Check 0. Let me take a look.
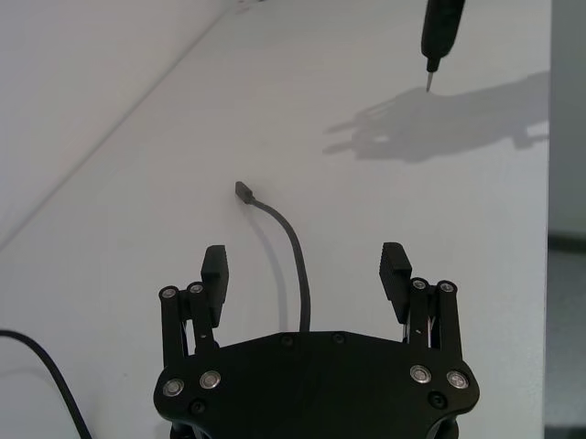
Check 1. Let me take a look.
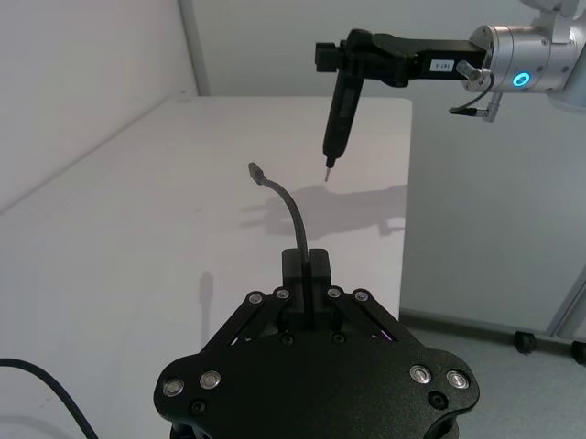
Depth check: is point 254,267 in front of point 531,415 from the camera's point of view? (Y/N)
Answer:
Y
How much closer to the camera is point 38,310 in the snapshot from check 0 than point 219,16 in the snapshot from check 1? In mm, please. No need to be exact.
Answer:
496 mm
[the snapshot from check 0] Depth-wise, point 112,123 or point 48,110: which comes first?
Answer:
point 48,110
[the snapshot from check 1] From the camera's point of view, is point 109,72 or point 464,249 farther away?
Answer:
point 464,249
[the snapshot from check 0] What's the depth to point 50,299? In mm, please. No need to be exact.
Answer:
364 mm
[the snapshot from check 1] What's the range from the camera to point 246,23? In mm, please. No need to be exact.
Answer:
841 mm
